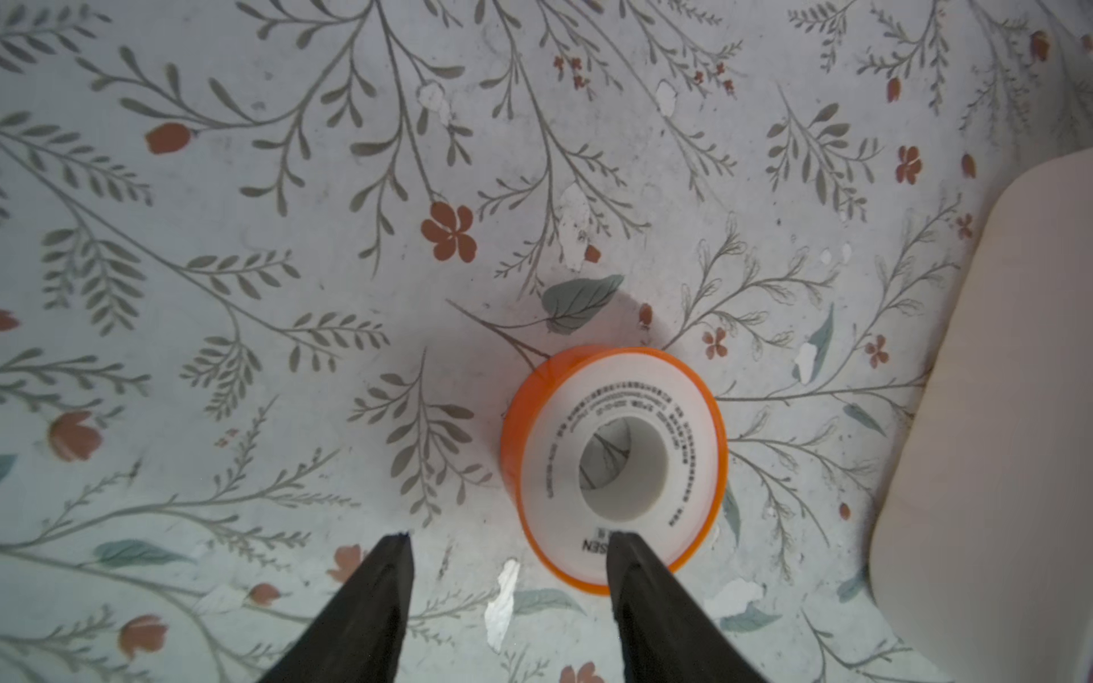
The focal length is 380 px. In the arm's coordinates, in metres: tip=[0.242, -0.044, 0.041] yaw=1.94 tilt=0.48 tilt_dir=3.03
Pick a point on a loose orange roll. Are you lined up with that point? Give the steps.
Loose orange roll: at (681, 425)
Where the gripper would land: (498, 496)
Gap right in the picture ≈ 0.056 m
Gap up in the picture ≈ 0.023 m
Picture right, in the arm's axes = (cos(yaw), sin(yaw)) = (cos(1.94), sin(1.94)) = (-0.361, 0.933)
Picture up, in the arm's axes = (-sin(yaw), cos(yaw)) = (-0.933, -0.361)
Move = gap right × picture right + gap up × picture up = 0.056 × (-0.361, 0.933) + 0.023 × (-0.933, -0.361) = (-0.042, 0.044) m
Target = tip + move = (0.242, -0.044) + (-0.042, 0.044) = (0.200, 0.000) m
Length of the move = √((-0.042)² + 0.044²) = 0.061 m
Lined up (within 0.02 m)? 0.061 ≥ 0.02, so no
